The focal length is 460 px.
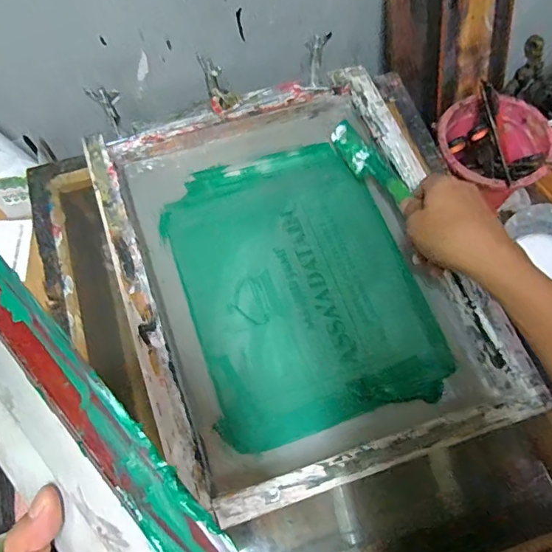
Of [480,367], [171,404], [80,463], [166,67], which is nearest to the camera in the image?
[80,463]

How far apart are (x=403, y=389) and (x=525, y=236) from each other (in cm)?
36.2

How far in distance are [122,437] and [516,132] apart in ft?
2.206

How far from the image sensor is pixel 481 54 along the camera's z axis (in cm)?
69.5

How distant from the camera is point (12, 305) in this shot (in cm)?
24.4

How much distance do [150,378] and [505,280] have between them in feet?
1.056

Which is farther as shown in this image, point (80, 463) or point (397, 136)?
point (397, 136)

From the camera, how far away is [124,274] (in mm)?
468

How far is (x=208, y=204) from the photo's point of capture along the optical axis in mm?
551

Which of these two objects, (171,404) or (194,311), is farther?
(194,311)

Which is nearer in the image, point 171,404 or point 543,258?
point 171,404

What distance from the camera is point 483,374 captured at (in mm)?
461

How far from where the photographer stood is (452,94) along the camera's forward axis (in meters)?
0.718

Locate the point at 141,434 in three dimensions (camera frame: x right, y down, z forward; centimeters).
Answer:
(-6.5, 7.7, 21.5)

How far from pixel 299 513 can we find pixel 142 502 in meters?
0.323

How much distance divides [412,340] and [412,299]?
0.048 m

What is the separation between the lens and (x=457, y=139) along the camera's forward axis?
0.640m

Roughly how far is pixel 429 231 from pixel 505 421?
0.620ft

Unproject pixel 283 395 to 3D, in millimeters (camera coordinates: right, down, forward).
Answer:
(8, 122, 455)

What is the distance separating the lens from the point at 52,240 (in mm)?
540

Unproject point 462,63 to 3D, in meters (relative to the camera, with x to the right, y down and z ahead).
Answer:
(0.275, -0.313, 0.697)

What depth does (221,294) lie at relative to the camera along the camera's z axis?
49.9 cm

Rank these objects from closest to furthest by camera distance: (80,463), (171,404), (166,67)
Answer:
(80,463) → (171,404) → (166,67)
